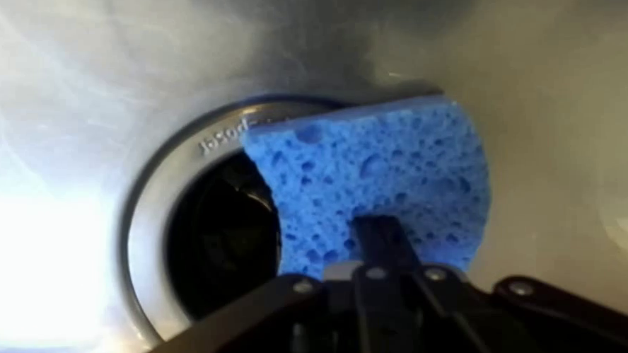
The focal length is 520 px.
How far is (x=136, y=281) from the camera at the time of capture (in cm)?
18.4

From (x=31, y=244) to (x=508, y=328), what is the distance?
15.3 cm

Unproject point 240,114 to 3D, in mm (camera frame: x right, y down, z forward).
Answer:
(-24, -20, 170)

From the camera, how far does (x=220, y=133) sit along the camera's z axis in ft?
0.564

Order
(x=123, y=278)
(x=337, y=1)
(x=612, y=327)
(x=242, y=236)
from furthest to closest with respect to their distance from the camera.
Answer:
(x=242, y=236)
(x=123, y=278)
(x=337, y=1)
(x=612, y=327)

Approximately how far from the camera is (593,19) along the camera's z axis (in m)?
0.171

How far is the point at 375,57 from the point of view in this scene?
16.8 cm

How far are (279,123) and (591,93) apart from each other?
0.338 ft

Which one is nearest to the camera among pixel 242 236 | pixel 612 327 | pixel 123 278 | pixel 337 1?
pixel 612 327

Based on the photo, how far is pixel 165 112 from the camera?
16.5 cm

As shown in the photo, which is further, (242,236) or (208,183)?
(242,236)

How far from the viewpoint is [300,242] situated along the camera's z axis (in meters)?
0.168

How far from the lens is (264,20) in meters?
0.160

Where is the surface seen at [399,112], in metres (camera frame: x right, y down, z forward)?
(0.025, -0.019, 0.154)

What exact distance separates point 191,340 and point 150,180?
8.7 centimetres

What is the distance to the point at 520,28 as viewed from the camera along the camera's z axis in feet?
0.556

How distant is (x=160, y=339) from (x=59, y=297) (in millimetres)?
40

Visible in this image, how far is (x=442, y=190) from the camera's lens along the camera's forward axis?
16.5cm

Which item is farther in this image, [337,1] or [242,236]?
[242,236]

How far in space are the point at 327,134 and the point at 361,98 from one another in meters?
0.024

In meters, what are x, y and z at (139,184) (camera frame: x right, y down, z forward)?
(-0.059, 0.003, 0.173)

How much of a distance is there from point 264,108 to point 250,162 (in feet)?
0.103

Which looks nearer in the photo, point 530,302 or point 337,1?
point 530,302
